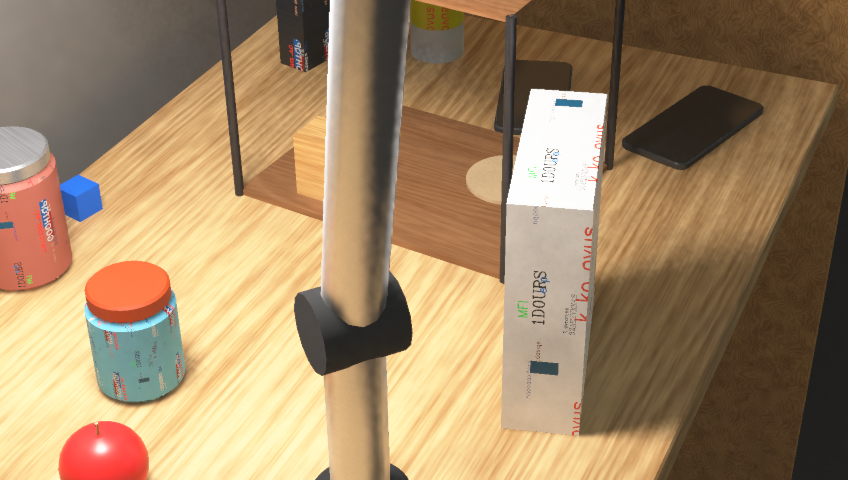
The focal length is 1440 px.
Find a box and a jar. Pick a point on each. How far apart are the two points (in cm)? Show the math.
Box: pixel (551, 260), depth ≈ 100.3 cm
Jar: pixel (134, 331), depth ≈ 108.2 cm
Gap across the image ≈ 31.1 cm
Depth gap = 108.2 - 100.3 = 7.9 cm
Distance = √(gap across the image² + depth gap²) = √(31.1² + 7.9²) = 32.1 cm
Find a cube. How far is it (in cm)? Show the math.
Pixel: (81, 198)
Edges: (77, 175), (85, 218)
Apparent size = √((85 - 77)² + (218 - 175)²) = 44 px
Physical size ≈ 4.2 cm
Depth = focal length · physical size / apparent size = 1440 · 4.2 / 44 = 137.5 cm
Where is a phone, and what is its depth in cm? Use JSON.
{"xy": [692, 127], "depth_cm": 145.8}
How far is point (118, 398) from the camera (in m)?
1.12
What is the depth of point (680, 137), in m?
1.44
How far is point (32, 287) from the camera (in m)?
1.25
